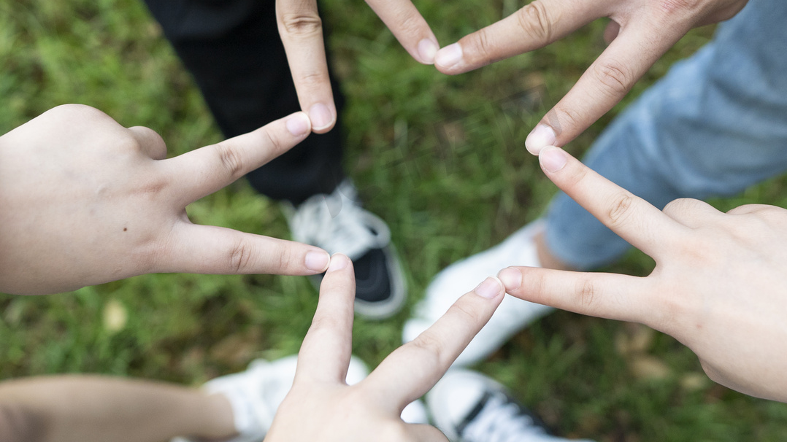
range the black and white sneaker at <353, 241> to the white sneaker at <467, 282>:
135 mm
the point at <745, 306> range from camera:
386 mm
measured depth of the white sneaker at <467, 282>:
699 mm
lens-to-black and white sneaker at <353, 241> distance:
703 mm
the point at <745, 306> / the point at <95, 72> distance:
761 mm
the point at <435, 219> depth estimate:
768 mm
more remote of the point at <693, 182> and the point at <95, 72>:
The point at <95, 72>
